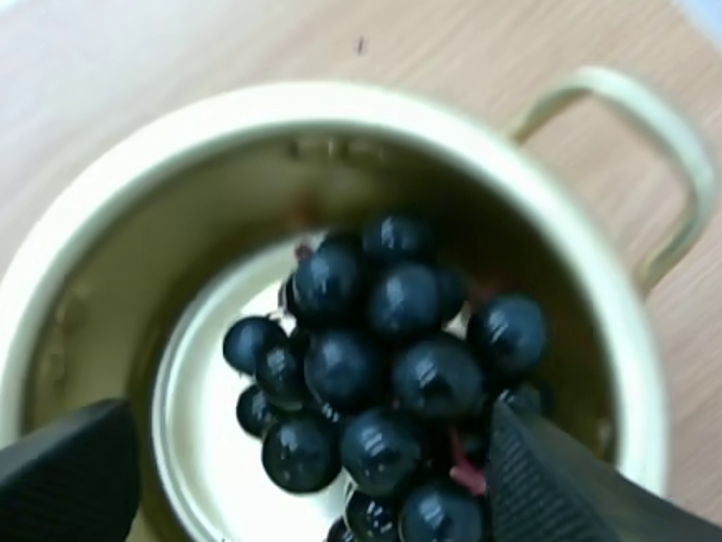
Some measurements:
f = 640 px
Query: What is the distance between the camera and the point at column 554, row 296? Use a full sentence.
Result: Seen from the camera, the point at column 554, row 296 lies at a depth of 162 mm.
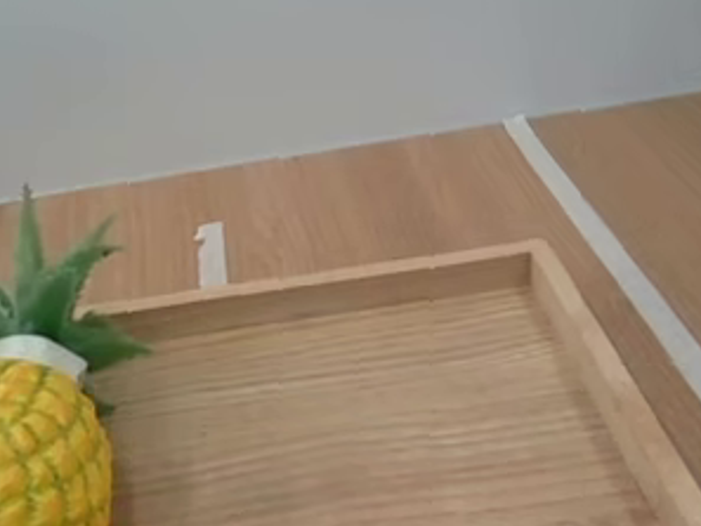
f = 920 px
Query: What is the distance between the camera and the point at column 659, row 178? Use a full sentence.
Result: Seen from the camera, the point at column 659, row 178 lies at a depth of 436 mm.
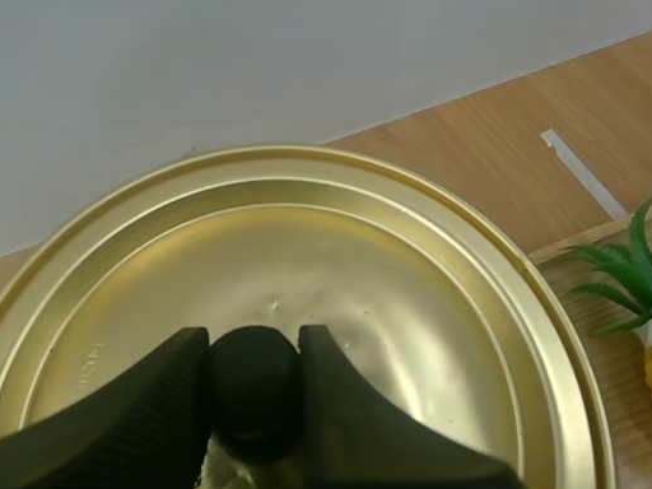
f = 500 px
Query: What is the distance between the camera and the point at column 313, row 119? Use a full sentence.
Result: Seen from the camera, the point at column 313, row 119 lies at a depth of 355 mm.
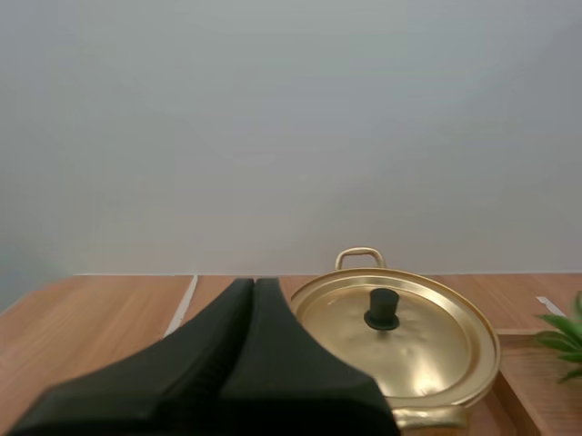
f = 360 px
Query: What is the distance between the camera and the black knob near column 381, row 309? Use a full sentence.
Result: Seen from the camera, the black knob near column 381, row 309 lies at a depth of 274 mm.
